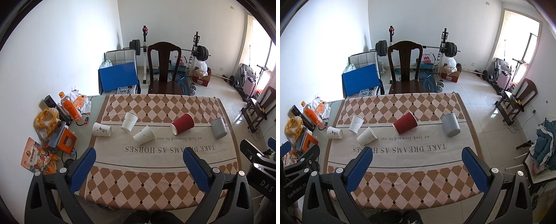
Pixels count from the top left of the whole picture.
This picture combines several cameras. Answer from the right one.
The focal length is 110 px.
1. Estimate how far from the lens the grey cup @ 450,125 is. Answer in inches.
19.9in
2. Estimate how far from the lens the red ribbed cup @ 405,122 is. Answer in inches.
19.9in
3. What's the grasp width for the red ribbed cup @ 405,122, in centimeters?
7.7cm
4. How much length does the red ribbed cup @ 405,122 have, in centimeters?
11.0cm
